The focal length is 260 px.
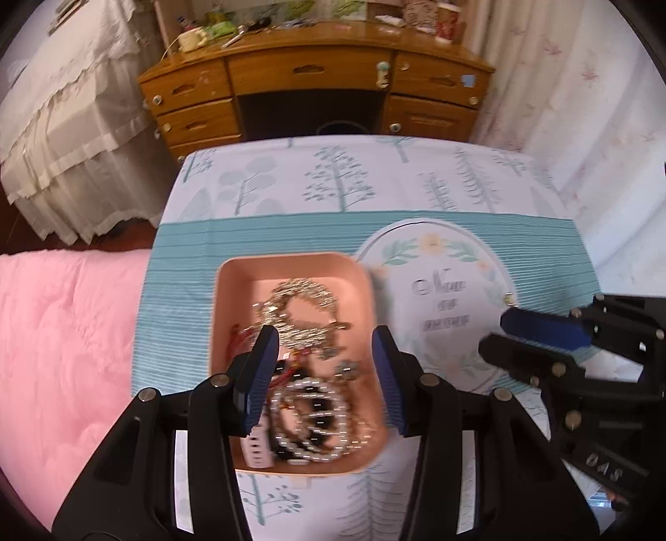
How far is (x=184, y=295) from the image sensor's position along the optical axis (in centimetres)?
24.0

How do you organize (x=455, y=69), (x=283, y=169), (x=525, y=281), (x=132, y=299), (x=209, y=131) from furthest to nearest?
(x=209, y=131) > (x=455, y=69) > (x=132, y=299) > (x=283, y=169) > (x=525, y=281)

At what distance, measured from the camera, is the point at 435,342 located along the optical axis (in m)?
0.215

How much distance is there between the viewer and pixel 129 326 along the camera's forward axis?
34.1 cm

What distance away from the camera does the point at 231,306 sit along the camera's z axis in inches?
8.44

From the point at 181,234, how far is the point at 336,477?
1.013 feet

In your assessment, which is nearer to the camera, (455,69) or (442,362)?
(442,362)

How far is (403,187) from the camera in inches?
12.00

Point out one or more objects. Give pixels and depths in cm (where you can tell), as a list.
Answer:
- pink tray (291, 261): 21.8 cm
- gold chain necklace (301, 306)
- curtain (583, 104)
- wooden desk (312, 71): 59.7 cm
- pink quilt (63, 333)
- red cord (240, 338)

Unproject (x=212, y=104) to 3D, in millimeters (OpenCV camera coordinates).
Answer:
(-380, -526, 670)

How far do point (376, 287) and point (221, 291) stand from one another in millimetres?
142

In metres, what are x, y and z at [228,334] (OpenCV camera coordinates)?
(-0.085, 0.062, 0.204)

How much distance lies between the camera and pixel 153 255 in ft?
0.862

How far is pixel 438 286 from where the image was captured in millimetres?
242

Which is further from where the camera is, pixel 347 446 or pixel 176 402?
pixel 347 446

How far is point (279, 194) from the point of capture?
30.1 centimetres

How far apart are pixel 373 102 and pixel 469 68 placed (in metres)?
0.350

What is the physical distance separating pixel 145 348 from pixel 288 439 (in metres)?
0.175
